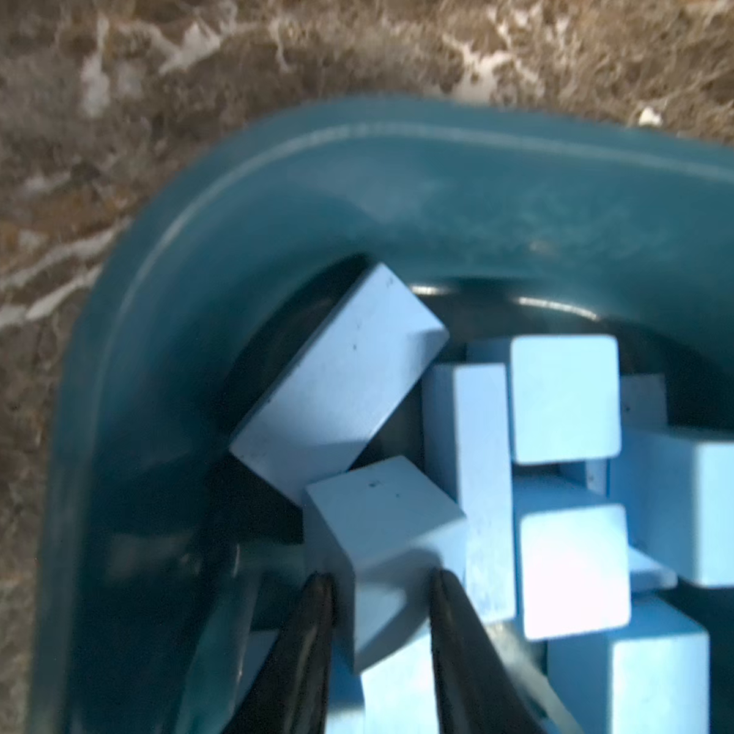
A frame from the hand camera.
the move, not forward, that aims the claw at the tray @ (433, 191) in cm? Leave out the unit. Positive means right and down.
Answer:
(1.2, -7.8)
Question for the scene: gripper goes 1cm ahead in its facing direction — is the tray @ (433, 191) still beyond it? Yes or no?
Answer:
yes
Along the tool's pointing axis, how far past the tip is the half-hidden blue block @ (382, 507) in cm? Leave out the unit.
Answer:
1.0
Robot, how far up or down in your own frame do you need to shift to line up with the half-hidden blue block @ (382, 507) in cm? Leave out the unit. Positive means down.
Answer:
-1.3
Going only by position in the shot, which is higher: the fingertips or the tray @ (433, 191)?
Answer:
the tray @ (433, 191)
